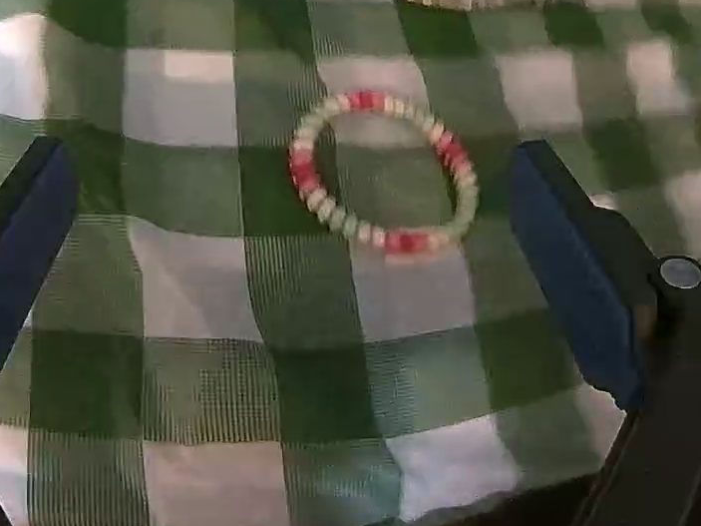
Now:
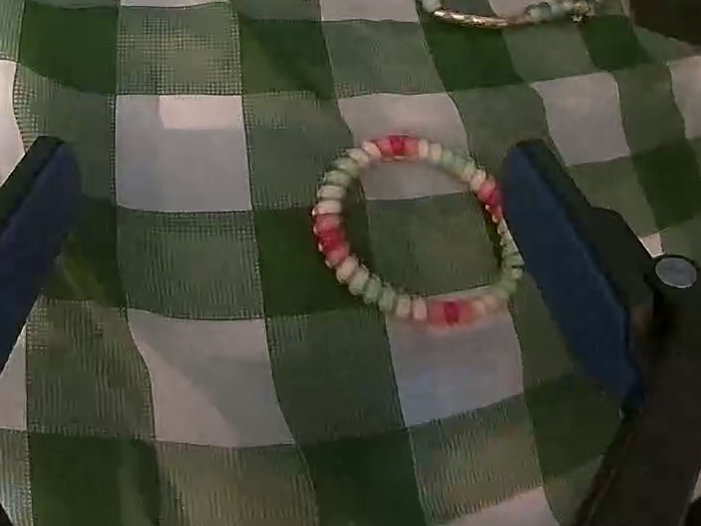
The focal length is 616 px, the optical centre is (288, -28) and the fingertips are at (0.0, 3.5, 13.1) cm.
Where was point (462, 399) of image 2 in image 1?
[416, 323]
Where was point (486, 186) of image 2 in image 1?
[444, 137]
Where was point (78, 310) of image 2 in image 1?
[84, 223]
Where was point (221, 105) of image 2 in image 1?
[216, 60]
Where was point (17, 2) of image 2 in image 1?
out of view
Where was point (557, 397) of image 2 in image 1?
[506, 333]
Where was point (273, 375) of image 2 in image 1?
[248, 286]
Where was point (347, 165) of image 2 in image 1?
[321, 111]
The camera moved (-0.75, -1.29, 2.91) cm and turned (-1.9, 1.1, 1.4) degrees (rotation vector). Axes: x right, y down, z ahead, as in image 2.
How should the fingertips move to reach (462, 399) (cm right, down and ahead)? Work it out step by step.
In image 1: (416, 323)
Lens distortion: too large to triangulate
Depth by eye ≈ 11.2 cm
Right of the camera ≈ 4.0 cm
Down from the camera ≈ 9.8 cm
Offset = (right, down, depth) − fingertips = (4.0, 9.8, 11.2) − (0.0, 3.5, 13.1) = (4.0, 6.3, -1.9) cm
Would the fingertips close on that exact spot? no
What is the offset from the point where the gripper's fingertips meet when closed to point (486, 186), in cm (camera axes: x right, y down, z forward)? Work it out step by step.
In image 1: (444, 137)
Lens distortion: too large to triangulate
Depth by eye ≈ 14.8 cm
Right of the camera ≈ 5.2 cm
Down from the camera ≈ 5.6 cm
Offset = (right, down, depth) − fingertips = (5.2, 5.6, 14.8) − (0.0, 3.5, 13.1) = (5.2, 2.1, 1.7) cm
Would the fingertips close on that exact spot? no
